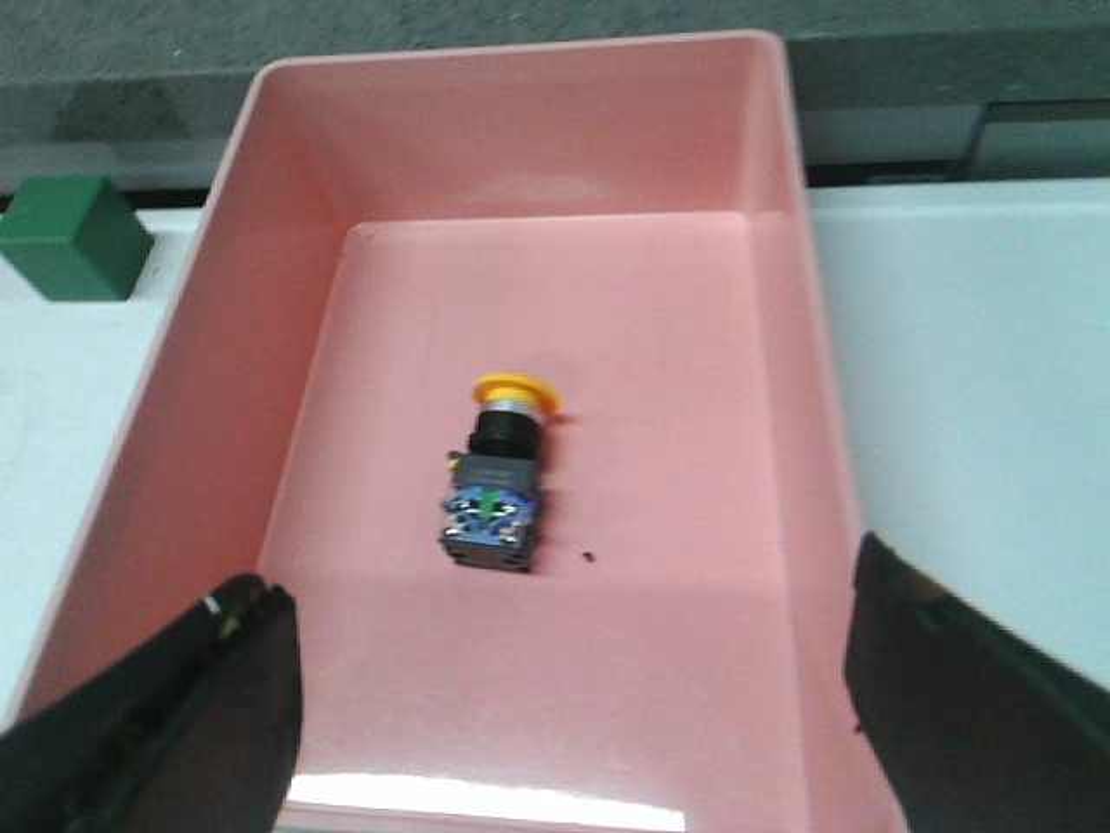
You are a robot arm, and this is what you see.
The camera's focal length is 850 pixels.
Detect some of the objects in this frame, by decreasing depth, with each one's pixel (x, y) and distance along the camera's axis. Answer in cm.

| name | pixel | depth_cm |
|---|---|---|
| pink plastic bin | [623, 224] | 45.4 |
| green cube | [71, 236] | 43.0 |

